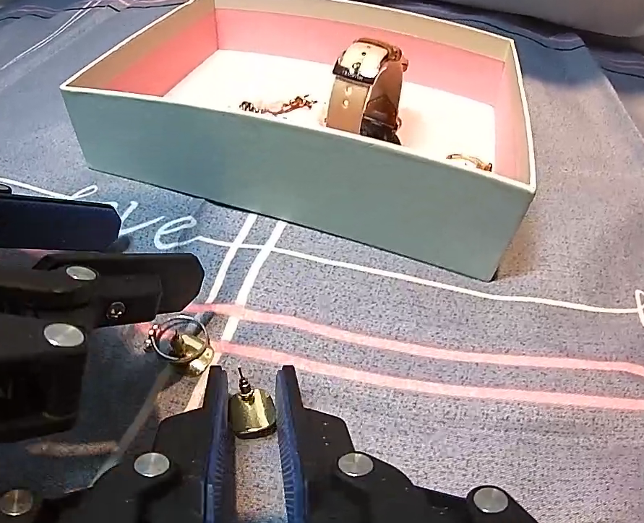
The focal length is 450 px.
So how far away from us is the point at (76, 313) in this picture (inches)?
3.2 inches.
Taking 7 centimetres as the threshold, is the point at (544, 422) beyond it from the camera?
Yes.
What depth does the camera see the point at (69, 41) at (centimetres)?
32.8 centimetres.
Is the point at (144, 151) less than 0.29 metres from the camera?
Yes.
